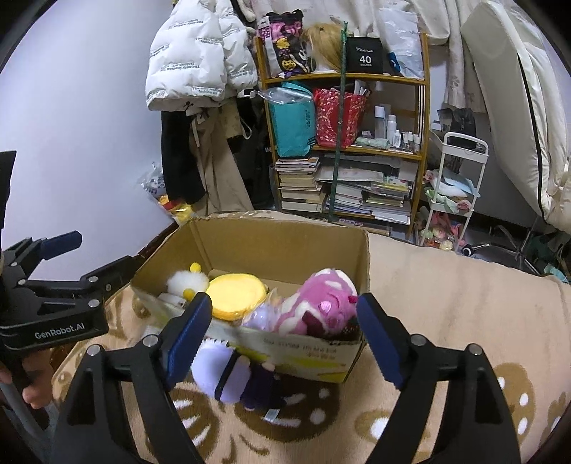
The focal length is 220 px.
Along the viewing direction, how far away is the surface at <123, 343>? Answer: 0.265 m
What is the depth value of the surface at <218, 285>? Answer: 0.277 m
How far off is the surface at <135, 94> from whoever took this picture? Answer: 0.748 m
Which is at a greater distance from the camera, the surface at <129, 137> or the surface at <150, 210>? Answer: the surface at <150, 210>
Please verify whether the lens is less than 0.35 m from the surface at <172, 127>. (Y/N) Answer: N
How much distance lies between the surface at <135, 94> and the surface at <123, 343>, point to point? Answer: 1.138 m
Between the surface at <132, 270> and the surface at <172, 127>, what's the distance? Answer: 0.887 m
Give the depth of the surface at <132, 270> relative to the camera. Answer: 0.143 m
